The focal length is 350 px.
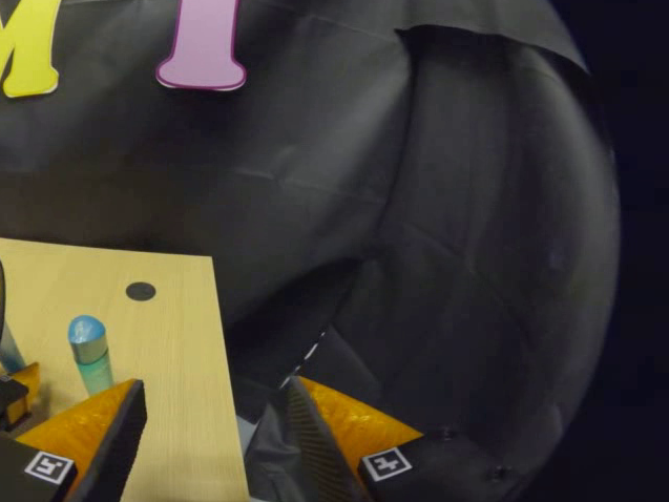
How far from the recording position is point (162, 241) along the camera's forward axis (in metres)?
0.671

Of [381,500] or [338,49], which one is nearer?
[381,500]

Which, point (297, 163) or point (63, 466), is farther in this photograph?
point (297, 163)

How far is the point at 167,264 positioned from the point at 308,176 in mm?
366

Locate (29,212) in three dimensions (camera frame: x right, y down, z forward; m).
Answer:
(-0.632, -0.106, 0.518)

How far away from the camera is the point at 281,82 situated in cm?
60.6

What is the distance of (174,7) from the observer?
0.449 m

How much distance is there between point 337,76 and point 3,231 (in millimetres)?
841

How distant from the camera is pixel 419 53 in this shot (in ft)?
2.140

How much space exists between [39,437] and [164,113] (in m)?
0.649

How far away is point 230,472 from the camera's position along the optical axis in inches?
12.69

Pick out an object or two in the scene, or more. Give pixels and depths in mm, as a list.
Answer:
- table (165, 346): 469 mm

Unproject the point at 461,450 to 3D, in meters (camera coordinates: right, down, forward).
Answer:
(0.044, 0.061, 0.080)

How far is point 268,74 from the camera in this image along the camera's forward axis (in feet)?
1.927

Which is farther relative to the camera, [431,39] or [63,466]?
[431,39]

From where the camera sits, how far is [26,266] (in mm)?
481

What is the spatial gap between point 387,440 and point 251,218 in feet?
2.209

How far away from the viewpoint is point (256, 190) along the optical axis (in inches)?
27.33
